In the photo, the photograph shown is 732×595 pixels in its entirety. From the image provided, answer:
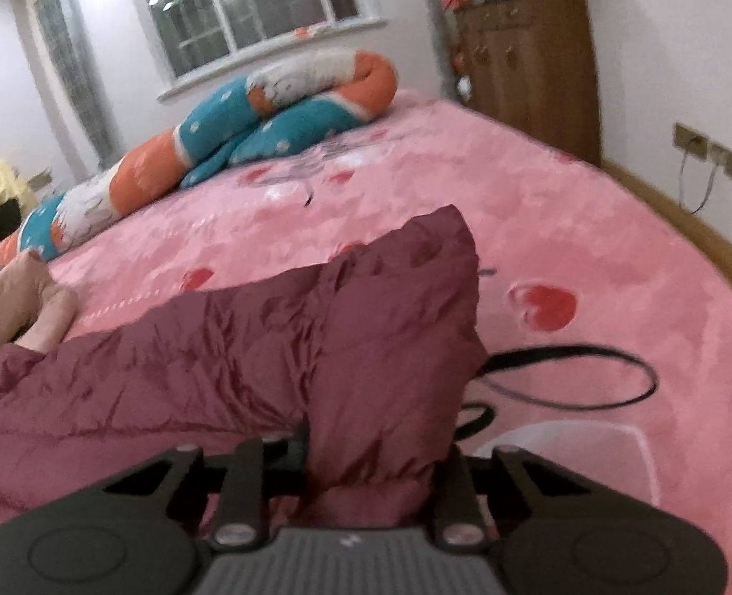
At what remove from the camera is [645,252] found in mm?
244

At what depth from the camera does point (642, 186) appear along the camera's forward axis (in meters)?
1.077

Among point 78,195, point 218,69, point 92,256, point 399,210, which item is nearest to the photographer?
point 399,210

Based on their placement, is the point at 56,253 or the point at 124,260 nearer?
the point at 124,260

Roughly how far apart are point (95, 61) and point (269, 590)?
2.783m

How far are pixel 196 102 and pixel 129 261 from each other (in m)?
1.885

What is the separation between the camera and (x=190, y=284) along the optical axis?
396mm

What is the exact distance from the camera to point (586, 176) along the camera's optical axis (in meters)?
0.355

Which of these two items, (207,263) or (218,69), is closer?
(207,263)

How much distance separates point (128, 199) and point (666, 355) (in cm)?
99.9

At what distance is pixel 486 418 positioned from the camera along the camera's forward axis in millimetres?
183

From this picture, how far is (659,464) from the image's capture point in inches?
5.08

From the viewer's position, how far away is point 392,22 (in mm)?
1747

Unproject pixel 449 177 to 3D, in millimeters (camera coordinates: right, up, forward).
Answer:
(96, 139, 424)

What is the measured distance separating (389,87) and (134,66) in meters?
2.005

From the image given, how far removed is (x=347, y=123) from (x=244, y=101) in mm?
231

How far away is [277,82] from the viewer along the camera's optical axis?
2.344ft

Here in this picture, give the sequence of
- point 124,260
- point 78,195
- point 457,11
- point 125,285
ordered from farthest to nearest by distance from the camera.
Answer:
point 457,11
point 78,195
point 124,260
point 125,285

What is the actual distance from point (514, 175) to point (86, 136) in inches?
97.12

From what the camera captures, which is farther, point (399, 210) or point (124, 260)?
point (124, 260)

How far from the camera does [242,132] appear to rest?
2.546 ft

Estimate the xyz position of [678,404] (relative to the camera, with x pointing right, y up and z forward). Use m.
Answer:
(0.166, -0.052, 0.147)

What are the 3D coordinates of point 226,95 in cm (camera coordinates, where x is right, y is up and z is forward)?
(-30.0, 45.0, 72.5)
